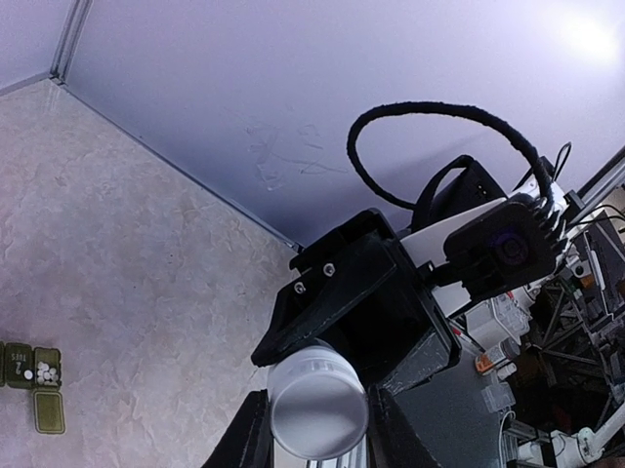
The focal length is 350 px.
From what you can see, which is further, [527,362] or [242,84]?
[527,362]

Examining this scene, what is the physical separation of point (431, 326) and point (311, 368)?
86mm

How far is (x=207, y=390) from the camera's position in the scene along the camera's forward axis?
352mm

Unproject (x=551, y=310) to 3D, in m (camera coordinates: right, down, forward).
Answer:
(2.681, 0.859, 3.193)

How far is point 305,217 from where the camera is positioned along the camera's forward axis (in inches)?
26.84

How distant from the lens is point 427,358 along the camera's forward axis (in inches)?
5.64

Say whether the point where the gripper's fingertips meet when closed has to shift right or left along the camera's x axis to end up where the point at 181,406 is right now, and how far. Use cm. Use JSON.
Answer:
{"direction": "left", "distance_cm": 14.3}

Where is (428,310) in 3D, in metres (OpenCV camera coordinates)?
(0.056, 0.037, 0.161)

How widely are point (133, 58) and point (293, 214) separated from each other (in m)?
0.449

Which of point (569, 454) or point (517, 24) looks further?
point (569, 454)

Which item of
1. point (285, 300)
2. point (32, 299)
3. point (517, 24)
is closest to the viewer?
point (285, 300)

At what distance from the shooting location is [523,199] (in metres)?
0.119

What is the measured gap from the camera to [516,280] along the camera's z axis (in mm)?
129

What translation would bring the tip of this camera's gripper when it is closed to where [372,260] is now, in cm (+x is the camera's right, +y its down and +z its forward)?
(2.5, -3.9, 5.6)

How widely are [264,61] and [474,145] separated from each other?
15.27 inches

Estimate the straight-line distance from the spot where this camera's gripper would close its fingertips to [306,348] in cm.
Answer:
2.3

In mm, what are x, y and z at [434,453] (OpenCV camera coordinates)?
(203, 370, 476)

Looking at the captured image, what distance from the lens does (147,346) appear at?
342mm

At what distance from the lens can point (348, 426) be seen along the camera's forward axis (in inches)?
3.39

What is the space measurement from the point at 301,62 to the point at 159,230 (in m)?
0.344

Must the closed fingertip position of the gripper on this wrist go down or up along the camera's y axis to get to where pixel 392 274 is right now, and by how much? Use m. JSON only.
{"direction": "up", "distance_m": 0.032}

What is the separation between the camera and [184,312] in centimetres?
40.2

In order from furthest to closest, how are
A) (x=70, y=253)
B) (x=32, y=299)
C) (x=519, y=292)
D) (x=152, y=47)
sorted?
(x=519, y=292)
(x=152, y=47)
(x=70, y=253)
(x=32, y=299)

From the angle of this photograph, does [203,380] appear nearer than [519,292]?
Yes

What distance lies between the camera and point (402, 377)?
13.2 cm

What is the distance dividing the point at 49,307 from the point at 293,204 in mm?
472

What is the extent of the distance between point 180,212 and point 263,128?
0.210m
